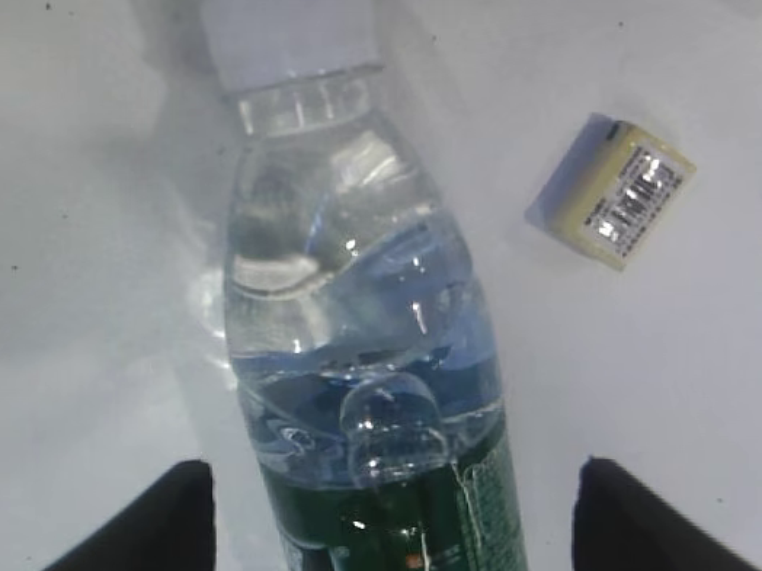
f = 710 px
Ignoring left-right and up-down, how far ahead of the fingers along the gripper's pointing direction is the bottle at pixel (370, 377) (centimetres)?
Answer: 2.6 centimetres
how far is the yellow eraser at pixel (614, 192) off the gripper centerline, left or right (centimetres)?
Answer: 5.4 centimetres right
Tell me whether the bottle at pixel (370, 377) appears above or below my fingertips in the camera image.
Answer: above
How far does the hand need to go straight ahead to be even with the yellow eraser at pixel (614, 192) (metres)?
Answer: 0.076 metres
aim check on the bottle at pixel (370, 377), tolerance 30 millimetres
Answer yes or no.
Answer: yes
